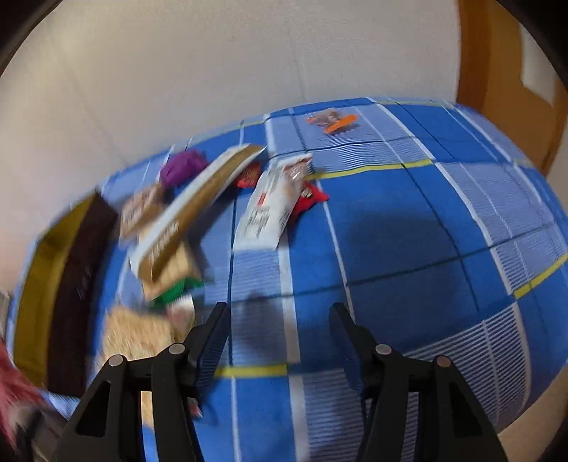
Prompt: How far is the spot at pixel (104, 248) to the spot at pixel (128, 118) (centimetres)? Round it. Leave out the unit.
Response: 26

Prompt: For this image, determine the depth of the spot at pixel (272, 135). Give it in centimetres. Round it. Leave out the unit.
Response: 26

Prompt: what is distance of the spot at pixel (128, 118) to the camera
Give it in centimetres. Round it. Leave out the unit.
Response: 29

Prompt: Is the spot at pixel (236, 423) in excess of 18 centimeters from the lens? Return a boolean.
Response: false

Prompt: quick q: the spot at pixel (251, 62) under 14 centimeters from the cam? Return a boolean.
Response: false

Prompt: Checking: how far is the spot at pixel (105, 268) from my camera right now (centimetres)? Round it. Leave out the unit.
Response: 21

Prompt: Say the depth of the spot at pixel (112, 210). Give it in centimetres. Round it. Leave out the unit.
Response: 25

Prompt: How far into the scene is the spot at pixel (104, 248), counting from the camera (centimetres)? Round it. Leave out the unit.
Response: 22

